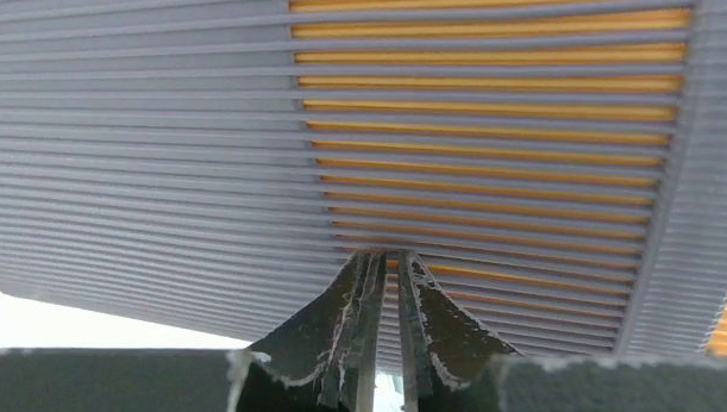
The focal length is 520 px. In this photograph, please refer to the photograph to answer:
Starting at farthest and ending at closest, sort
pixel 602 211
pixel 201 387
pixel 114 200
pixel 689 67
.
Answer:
pixel 114 200 → pixel 602 211 → pixel 689 67 → pixel 201 387

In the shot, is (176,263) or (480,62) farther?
(176,263)

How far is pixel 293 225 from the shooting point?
16.4cm

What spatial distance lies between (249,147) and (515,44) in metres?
0.081

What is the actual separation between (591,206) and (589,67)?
3.5cm

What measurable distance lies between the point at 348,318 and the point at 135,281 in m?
0.151

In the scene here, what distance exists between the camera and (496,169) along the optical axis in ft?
0.419

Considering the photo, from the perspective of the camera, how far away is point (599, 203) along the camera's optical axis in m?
0.122

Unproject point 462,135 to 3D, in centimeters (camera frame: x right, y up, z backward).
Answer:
(2.4, 1.7, -12.6)

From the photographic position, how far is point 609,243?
0.417ft

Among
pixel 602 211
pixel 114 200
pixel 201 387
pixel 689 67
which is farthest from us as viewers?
pixel 114 200

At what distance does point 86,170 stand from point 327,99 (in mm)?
101

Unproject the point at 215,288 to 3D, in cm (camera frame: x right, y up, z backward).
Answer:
(-5.6, -3.2, -19.8)

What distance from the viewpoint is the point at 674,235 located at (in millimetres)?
119

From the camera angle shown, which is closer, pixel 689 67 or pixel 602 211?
pixel 689 67

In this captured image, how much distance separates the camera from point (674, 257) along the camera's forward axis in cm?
12.2

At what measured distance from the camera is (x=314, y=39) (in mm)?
126

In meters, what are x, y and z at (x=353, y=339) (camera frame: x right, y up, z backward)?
(-0.002, -0.023, -0.087)

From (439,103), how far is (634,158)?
1.82 inches

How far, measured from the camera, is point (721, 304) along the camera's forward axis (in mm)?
126

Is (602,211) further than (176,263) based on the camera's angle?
No

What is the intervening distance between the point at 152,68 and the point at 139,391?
0.438 feet

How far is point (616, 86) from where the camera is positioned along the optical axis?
10.7cm
